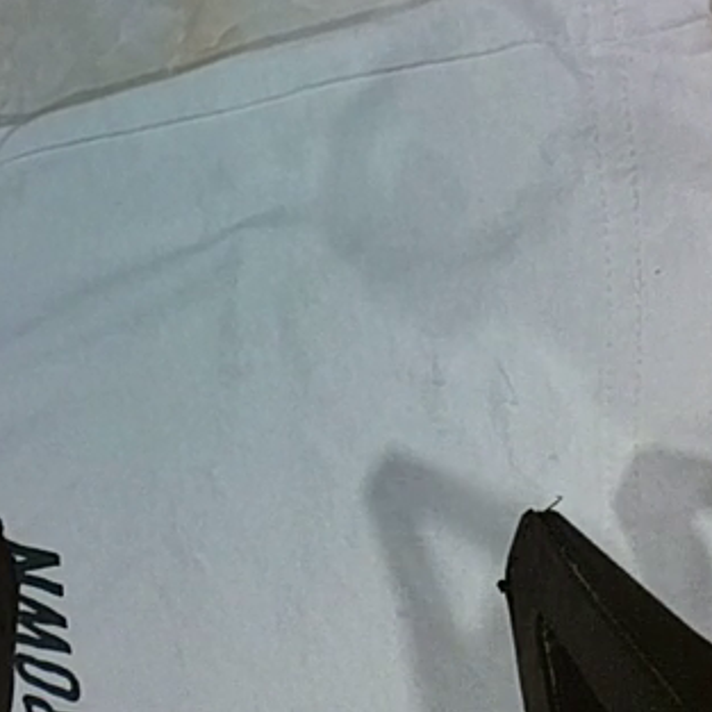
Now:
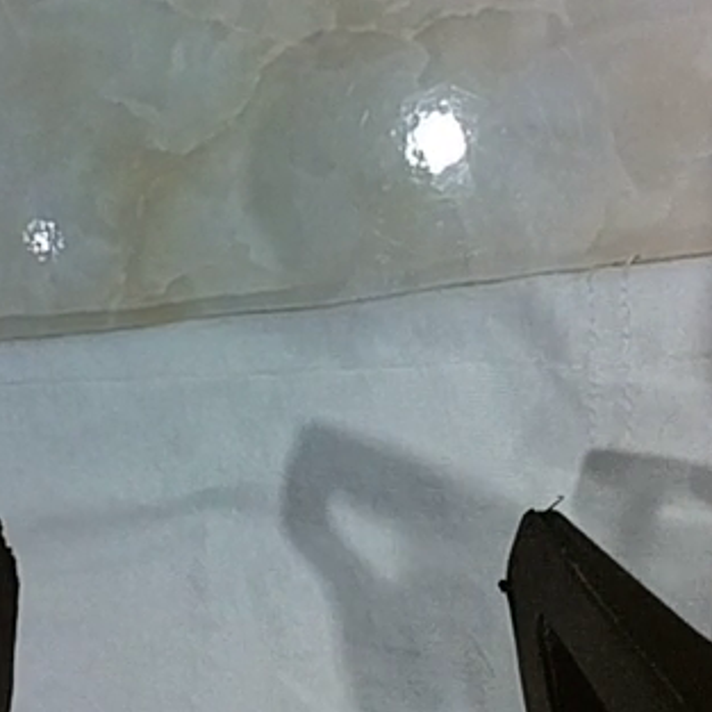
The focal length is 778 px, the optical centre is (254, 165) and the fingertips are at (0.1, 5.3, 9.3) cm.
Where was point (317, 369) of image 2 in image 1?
[347, 78]
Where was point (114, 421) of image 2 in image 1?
[163, 163]
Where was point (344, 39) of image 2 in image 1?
out of view
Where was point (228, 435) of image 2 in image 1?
[266, 157]
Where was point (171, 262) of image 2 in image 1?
[225, 15]
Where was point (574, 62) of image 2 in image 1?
out of view
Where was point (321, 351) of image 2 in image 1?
[352, 59]
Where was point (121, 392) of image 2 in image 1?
[172, 133]
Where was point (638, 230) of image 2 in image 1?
out of view
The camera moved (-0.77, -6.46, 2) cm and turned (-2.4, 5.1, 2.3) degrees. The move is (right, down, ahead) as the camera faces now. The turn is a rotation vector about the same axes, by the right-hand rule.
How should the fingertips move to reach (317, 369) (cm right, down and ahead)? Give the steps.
Same point in image 1: (347, 78)
Lens distortion: small
Without the rotation = (347, 78) rotated by (2.4, -5.1, -2.3) degrees = (273, 43)
Disparity in y = 43 - 369 = -326 px
Pixels from centre = 43 - 165 = -122 px
Depth = (focal length * move down - pixels from centre * move ahead) / disparity = (778 * (-6.46) - (-122) * 2) / (-326) = (-5025.88 - (-244)) / (-326) = -4781.88 / (-326) = 14.7 cm
Right of the camera = (x - centre x) * depth / focal length = (317 - 254) * 14.7 / 778 = 1.2 cm
Down from the camera = (y - centre y) * depth / focal length = (369 - 165) * 14.7 / 778 = 3.9 cm
From the fingertips = (right, down, depth) - fingertips = (1.2, 3.9, 14.7) - (0.1, 5.3, 9.3) = (1.1, -1.4, 5.4) cm
Between the fingers? no
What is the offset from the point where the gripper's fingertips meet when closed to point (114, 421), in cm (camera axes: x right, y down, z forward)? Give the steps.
Same point in image 1: (163, 163)
Lens distortion: significant, but it mostly cancels in the depth
Without the rotation = (163, 163) rotated by (2.4, -5.1, -2.3) degrees = (91, 135)
Disparity in y = 135 - 421 = -286 px
Pixels from centre = 135 - 165 = -30 px
Depth = (focal length * move down - pixels from centre * move ahead) / disparity = (778 * (-6.46) - (-30) * 2) / (-286) = (-5025.88 - (-60)) / (-286) = -4965.88 / (-286) = 17.4 cm
Right of the camera ≈ -3.3 cm
Down from the camera ≈ 6.0 cm
From the fingertips = (right, down, depth) - fingertips = (-3.3, 6.0, 17.4) - (0.1, 5.3, 9.3) = (-3.4, 0.7, 8.1) cm
Between the fingers? no
